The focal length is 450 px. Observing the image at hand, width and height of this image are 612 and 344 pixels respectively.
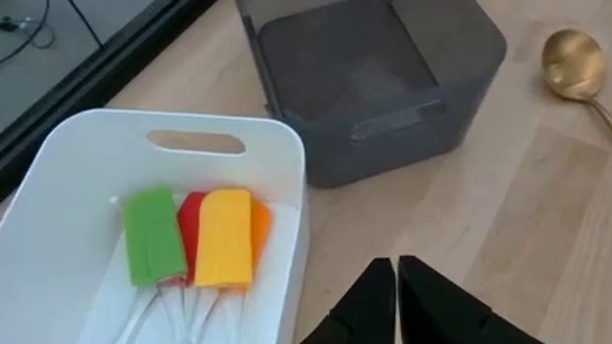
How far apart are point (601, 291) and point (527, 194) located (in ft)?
0.232

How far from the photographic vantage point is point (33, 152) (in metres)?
0.331

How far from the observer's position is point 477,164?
29.0 cm

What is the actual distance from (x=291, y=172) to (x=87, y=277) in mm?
137

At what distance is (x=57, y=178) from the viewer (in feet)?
0.802

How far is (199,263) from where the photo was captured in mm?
260

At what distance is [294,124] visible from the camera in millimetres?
231

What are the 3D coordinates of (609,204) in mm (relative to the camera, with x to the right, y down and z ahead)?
(190, 20, 261)

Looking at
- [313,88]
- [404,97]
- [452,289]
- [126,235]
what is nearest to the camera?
[452,289]

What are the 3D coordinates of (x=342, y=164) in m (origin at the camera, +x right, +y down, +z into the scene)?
(0.022, -0.004, 0.268)

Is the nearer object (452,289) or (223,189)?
(452,289)

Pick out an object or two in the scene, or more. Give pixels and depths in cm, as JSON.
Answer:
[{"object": "white bin", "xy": [35, 266], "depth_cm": 23.5}]

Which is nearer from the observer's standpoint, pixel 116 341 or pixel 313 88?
pixel 116 341

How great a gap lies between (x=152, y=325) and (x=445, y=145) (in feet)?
0.685

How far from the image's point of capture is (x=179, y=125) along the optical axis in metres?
0.243

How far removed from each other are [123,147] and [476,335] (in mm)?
239

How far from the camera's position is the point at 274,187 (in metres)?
0.273

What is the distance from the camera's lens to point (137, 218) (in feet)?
0.906
